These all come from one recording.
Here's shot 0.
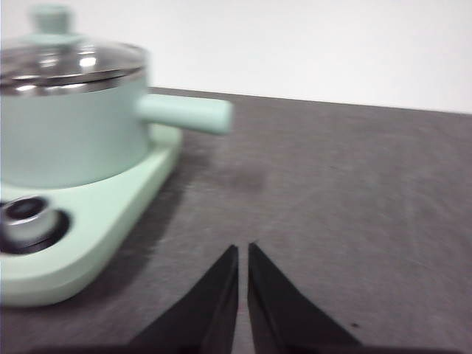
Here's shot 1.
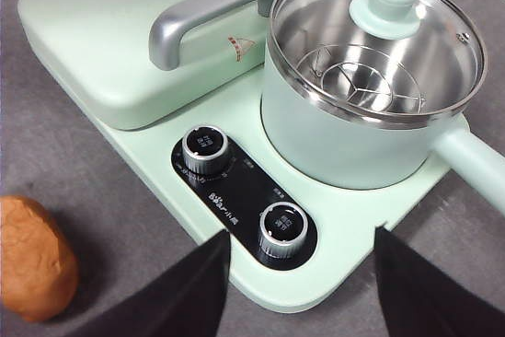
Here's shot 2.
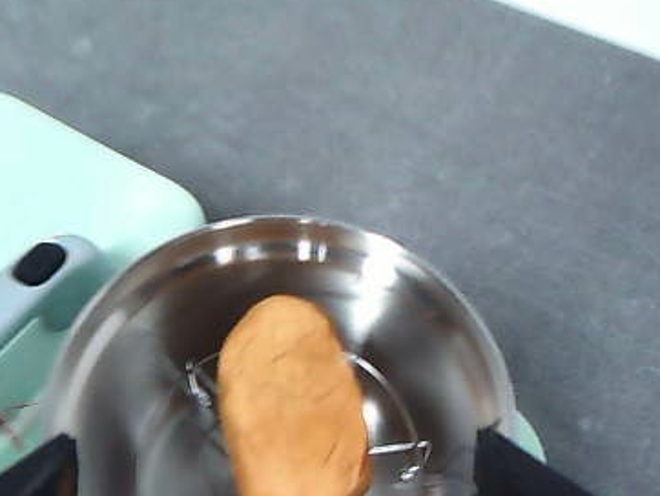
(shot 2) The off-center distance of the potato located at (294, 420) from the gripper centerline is 7 mm to the right.
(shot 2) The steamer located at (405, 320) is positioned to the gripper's right.
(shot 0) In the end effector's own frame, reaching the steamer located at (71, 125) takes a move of 134 mm to the left, 14 mm up and 155 mm forward.
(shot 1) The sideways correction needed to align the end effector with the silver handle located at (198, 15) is 78 mm to the left.
